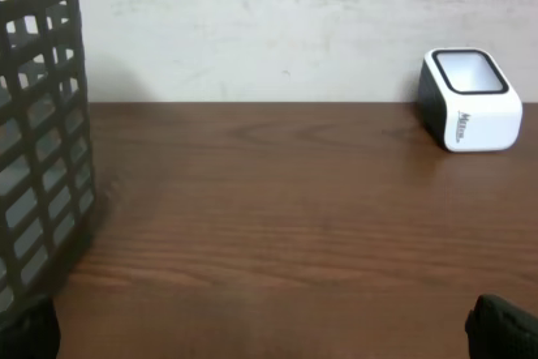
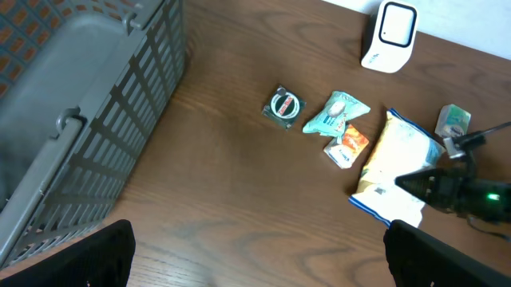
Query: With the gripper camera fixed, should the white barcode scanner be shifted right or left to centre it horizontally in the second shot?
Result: left
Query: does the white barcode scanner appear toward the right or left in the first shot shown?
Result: right
